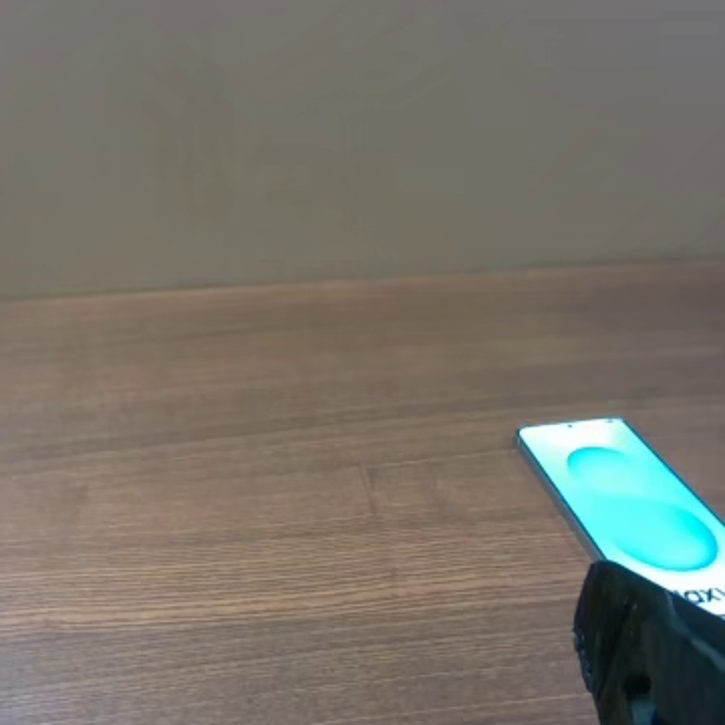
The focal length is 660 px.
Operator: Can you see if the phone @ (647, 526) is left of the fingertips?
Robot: no
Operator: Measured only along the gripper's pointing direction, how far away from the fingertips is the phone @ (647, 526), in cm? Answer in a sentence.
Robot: Along where the gripper points, the separation between its tips and the phone @ (647, 526) is 18.4 centimetres.
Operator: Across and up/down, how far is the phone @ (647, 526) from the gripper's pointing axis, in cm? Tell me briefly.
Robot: Move 18.7 centimetres to the right and 14.2 centimetres down.
